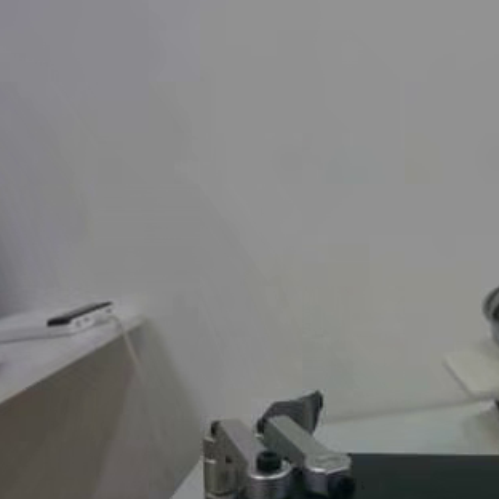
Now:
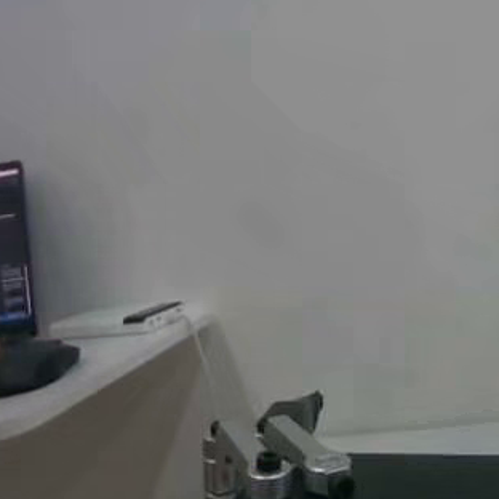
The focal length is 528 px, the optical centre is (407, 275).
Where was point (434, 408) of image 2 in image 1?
[373, 398]
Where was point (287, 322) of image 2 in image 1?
[223, 318]
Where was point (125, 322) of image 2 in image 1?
[49, 324]
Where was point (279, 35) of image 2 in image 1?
[204, 29]
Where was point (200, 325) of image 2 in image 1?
[131, 325]
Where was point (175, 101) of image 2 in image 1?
[97, 95]
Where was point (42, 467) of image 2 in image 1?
out of view
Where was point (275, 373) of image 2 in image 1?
[213, 370]
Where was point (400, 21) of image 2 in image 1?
[327, 15]
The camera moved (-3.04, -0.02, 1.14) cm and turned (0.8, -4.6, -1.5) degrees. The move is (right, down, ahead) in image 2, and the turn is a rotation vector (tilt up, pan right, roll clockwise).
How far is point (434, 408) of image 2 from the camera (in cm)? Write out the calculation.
Same point in image 1: (373, 398)
Lens distortion: small
Without the rotation = (373, 398) rotated by (-0.8, 4.6, 1.5) degrees = (412, 405)
Parallax in x = 412 - 434 = -22 px
Pixels from centre = 412 - 407 = 5 px
Depth = (focal length × move right - pixels from centre × move ahead) / parallax = (528 × (-3.04) - 5 × 1.14) / (-22) = (-1605.12 - 5.7) / (-22) = -1610.82 / (-22) = 73.2 cm
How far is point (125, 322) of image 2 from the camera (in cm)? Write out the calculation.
Same point in image 1: (49, 324)
Lens distortion: small
Without the rotation = (49, 324) rotated by (-0.8, 4.6, 1.5) degrees = (106, 320)
Parallax in x = 106 - 125 = -19 px
Pixels from centre = 106 - 407 = -301 px
Depth = (focal length × move right - pixels from centre × move ahead) / parallax = (528 × (-3.04) - (-301) × 1.14) / (-19) = (-1605.12 - (-343.14)) / (-19) = -1261.98 / (-19) = 66.4 cm
